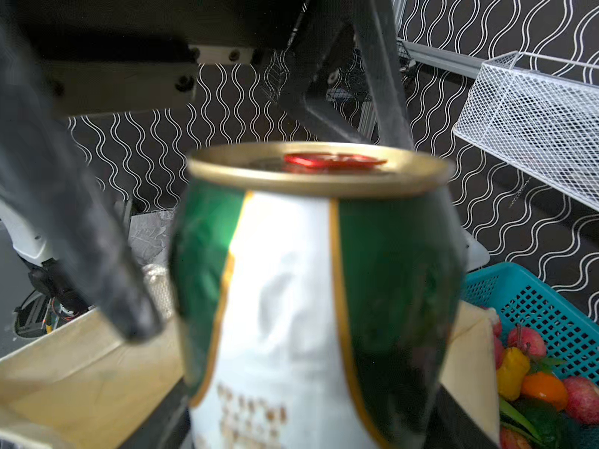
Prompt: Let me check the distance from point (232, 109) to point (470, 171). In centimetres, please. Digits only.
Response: 60.1

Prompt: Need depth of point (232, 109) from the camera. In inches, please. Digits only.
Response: 25.9

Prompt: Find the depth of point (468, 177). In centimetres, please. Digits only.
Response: 57.2

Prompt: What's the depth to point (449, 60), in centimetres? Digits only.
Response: 52.9

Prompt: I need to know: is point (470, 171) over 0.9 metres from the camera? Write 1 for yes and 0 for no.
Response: 0

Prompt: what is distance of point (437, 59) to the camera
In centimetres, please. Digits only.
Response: 54.9

